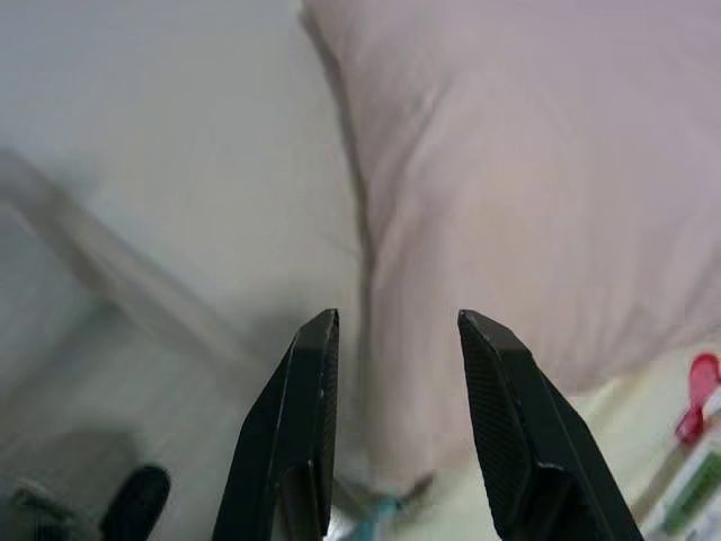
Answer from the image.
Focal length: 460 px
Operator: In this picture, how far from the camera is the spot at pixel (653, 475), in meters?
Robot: Somewhere near 0.312 m.
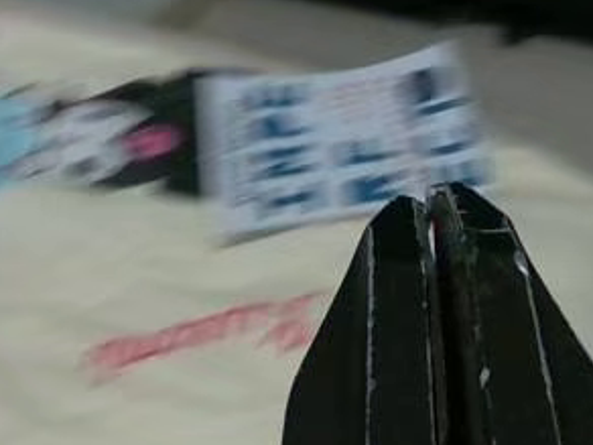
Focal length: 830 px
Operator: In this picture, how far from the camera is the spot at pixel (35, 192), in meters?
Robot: Somewhere near 0.618 m.
